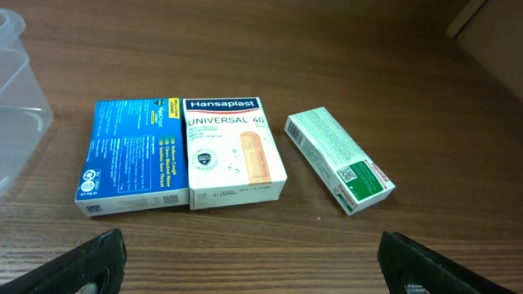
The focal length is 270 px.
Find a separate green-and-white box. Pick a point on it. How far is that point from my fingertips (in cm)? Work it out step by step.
Where the fingertips would meet: at (258, 243), depth ≈ 9.5 cm
Separate green-and-white box: at (339, 160), depth ≈ 25.9 cm
Ahead = object depth − fingertip depth = 25.9 − 9.5 = 16.4 cm
Right of the fingertips ≈ 7.9 cm
Down from the fingertips ≈ -2.1 cm
Distance = √(ahead² + right² + down²) = √(16.4² + 7.9² + (-2.1)²) = 18.3 cm
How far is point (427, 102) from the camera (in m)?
0.415
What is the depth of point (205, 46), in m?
0.407
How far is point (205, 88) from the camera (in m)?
0.343
